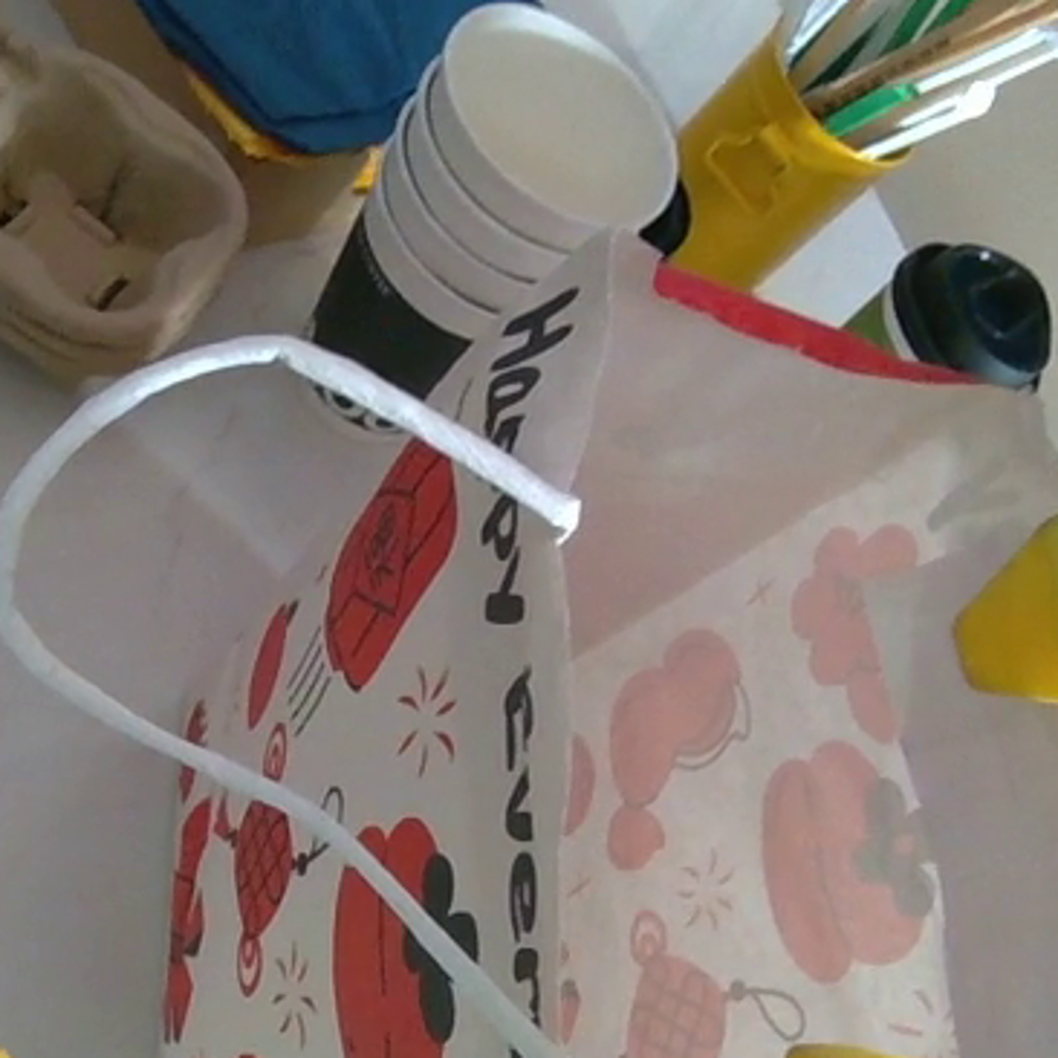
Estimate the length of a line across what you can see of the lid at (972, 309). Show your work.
Physical span ≈ 7.8 cm
Edges: (895, 285), (1050, 333)
Span in pixels = sqrt((1050 - 895)^2 + (333 - 285)^2) = 162 px
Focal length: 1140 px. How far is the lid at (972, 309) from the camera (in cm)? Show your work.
Depth = focal length * physical span / span in pixels = 1140 * 7.8 / 162 = 54.9 cm
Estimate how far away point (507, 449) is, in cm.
18.4
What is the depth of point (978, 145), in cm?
73.6
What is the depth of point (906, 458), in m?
0.25
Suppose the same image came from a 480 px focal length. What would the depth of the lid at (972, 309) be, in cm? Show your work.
Depth = focal length * physical span / span in pixels = 480 * 7.8 / 162 = 23.1 cm
